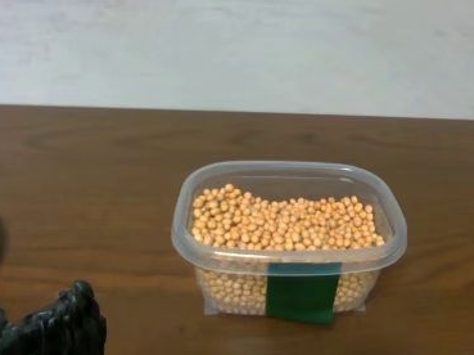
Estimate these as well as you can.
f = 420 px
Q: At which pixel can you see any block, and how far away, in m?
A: I don't see the block anywhere in the frame.
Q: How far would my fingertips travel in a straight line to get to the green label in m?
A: 0.19 meters
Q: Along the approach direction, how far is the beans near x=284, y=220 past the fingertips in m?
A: 0.19 meters
